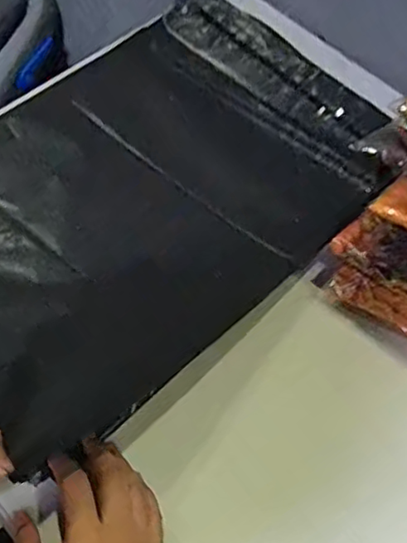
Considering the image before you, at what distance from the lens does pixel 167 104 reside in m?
0.632

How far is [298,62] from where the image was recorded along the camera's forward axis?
2.218 feet

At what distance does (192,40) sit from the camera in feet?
2.278

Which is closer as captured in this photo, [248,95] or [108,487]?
[108,487]

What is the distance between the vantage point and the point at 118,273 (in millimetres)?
519

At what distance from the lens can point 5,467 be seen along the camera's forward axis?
313 mm

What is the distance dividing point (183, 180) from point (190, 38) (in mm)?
183

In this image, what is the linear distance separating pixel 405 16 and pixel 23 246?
0.534 meters

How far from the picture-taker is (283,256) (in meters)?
0.562

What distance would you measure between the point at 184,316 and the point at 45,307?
11.9 centimetres

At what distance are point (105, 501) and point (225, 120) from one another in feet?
1.313

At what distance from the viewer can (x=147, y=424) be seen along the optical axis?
470mm

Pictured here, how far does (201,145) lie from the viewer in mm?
619

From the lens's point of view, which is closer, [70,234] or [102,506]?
[102,506]

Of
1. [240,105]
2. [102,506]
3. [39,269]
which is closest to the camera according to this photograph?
[102,506]

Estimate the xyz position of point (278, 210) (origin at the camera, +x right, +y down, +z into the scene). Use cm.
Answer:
(6.4, -5.2, 59.3)

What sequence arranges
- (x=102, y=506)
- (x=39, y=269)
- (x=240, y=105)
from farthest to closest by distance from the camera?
1. (x=240, y=105)
2. (x=39, y=269)
3. (x=102, y=506)

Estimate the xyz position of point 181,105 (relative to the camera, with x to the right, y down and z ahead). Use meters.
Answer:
(-0.028, -0.159, 0.633)

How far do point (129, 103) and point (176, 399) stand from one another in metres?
0.310

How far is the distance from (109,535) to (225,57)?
0.504 meters

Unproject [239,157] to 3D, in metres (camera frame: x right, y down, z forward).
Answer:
(0.029, -0.105, 0.617)

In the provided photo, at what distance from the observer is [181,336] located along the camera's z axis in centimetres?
50.4
